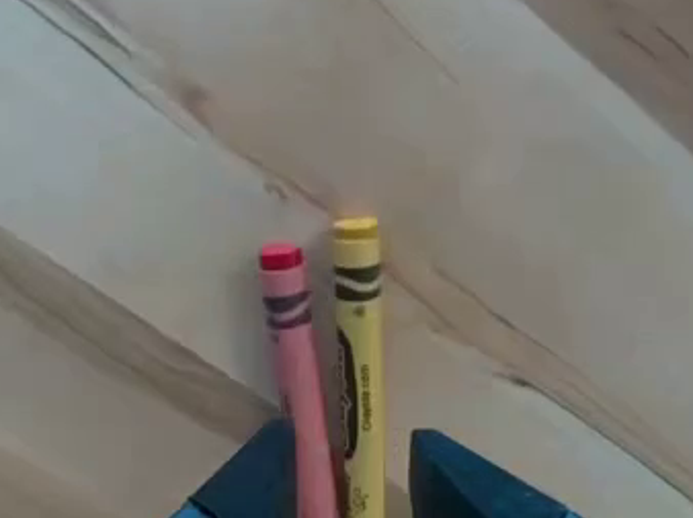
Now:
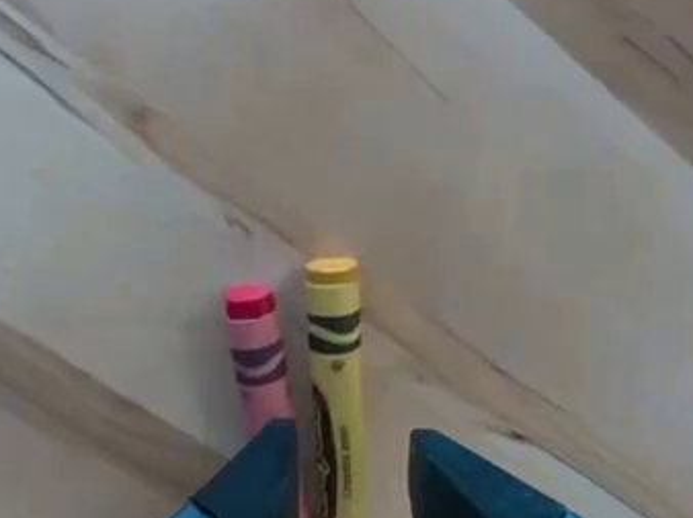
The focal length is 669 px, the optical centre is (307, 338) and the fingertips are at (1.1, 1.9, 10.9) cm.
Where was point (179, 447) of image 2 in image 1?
[216, 383]
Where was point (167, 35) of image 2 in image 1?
[218, 28]
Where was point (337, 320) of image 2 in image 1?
[360, 271]
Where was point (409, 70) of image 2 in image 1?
[426, 59]
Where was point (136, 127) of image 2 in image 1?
[190, 106]
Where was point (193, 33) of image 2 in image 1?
[241, 26]
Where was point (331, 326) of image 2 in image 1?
[354, 277]
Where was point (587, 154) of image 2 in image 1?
[584, 133]
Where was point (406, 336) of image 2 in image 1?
[420, 288]
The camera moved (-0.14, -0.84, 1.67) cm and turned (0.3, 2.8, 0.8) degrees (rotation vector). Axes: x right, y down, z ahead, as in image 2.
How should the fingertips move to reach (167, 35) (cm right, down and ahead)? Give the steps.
In image 1: (218, 28)
Lens distortion: small
Corrected for the turn = (218, 28) rotated by (-0.3, -2.8, -0.8) degrees = (180, 31)
Parallax in x = 180 - 167 = 13 px
Pixels from centre = 180 - 307 = -127 px
Depth = (focal length * move right - pixels from centre * move ahead) / parallax = (669 * (-0.14) - (-127) * 1.67) / 13 = (-93.66 - (-212.09)) / 13 = 118.43 / 13 = 9.1 cm
Right of the camera = (x - centre x) * depth / focal length = (167 - 307) * 9.1 / 669 = -1.9 cm
Down from the camera = (y - centre y) * depth / focal length = (35 - 338) * 9.1 / 669 = -4.1 cm
From the fingertips = (right, down, depth) - fingertips = (-1.9, -4.1, 9.1) - (1.1, 1.9, 10.9) = (-3.0, -6.0, -1.8) cm
Between the fingers? no
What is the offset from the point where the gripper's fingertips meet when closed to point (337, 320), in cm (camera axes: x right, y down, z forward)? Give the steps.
In image 1: (360, 271)
Lens distortion: small
Corrected for the turn = (360, 271) rotated by (-0.3, -2.8, -0.8) degrees = (326, 274)
Parallax in y = 274 - 320 = -46 px
Pixels from centre = 274 - 338 = -64 px
Depth = (focal length * move down - pixels from centre * move ahead) / parallax = (669 * (-0.84) - (-64) * 1.67) / (-46) = (-561.96 - (-106.88)) / (-46) = -455.08 / (-46) = 9.9 cm
Right of the camera = (x - centre x) * depth / focal length = (337 - 307) * 9.9 / 669 = 0.4 cm
Down from the camera = (y - centre y) * depth / focal length = (320 - 338) * 9.9 / 669 = -0.3 cm
From the fingertips = (right, down, depth) - fingertips = (0.4, -0.3, 9.9) - (1.1, 1.9, 10.9) = (-0.7, -2.2, -1.0) cm
Between the fingers? no
